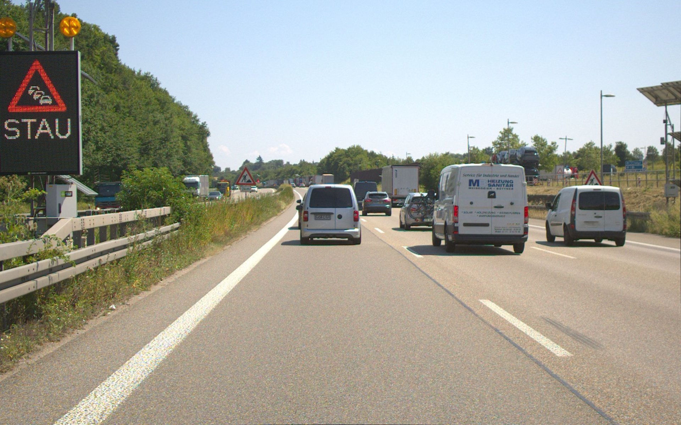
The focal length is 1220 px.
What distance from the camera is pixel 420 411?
346 inches

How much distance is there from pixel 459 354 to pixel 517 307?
5273mm

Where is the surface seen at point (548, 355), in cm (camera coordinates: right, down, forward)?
(205, 143, 1184)

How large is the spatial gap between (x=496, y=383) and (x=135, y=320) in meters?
6.12

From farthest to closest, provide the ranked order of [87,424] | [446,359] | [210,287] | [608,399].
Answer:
1. [210,287]
2. [446,359]
3. [608,399]
4. [87,424]

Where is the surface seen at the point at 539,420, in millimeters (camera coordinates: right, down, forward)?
(1383, 1450, 8343)

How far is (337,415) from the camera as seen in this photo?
860 centimetres

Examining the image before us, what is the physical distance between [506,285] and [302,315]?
627cm

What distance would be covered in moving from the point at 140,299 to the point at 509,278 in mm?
8061

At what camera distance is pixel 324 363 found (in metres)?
11.1

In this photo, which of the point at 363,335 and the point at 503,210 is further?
the point at 503,210

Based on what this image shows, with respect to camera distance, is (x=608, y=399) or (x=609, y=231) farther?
(x=609, y=231)

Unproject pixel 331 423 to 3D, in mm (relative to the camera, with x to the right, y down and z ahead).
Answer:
(-46, 1452, 8236)

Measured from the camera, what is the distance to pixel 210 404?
892 cm

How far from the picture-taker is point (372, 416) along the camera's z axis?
8.42m

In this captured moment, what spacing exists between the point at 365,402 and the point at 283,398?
0.67 metres

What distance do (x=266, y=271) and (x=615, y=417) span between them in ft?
53.0

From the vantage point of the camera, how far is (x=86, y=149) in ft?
66.4

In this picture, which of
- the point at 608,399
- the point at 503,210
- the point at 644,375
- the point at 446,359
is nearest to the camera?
the point at 608,399

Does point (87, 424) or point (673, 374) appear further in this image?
point (673, 374)

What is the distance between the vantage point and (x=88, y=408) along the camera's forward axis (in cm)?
873

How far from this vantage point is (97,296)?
15.5m

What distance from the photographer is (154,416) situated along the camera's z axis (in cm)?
849
